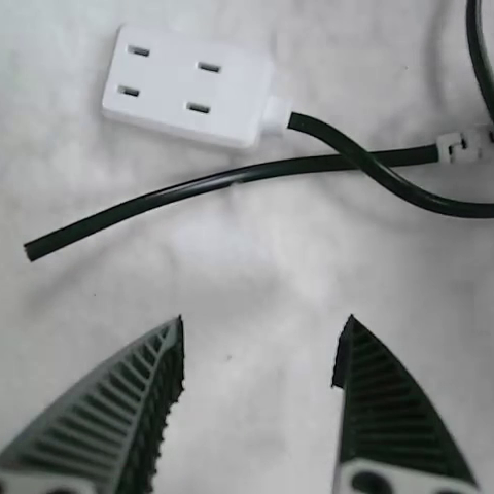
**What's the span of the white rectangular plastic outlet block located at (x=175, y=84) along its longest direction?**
Approx. 1.9 inches.

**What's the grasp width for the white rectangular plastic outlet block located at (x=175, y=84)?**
Approx. 1.1 inches.

